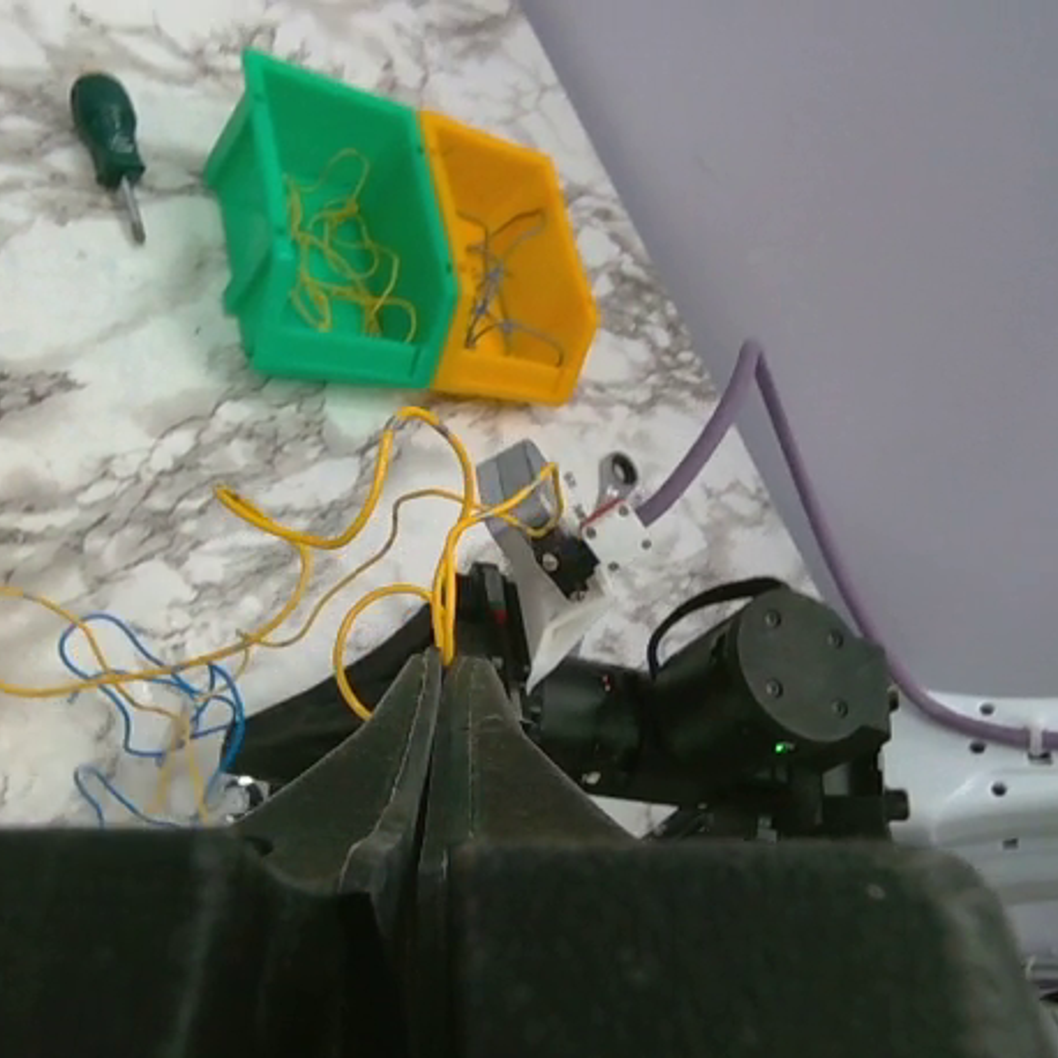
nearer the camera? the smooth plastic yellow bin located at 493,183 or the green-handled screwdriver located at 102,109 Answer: the green-handled screwdriver
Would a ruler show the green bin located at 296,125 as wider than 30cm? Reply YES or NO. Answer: NO
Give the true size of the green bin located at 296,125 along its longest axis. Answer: 18.7cm
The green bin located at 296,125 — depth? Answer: 56.2cm
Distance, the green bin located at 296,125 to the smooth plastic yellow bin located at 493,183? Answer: 15.5cm
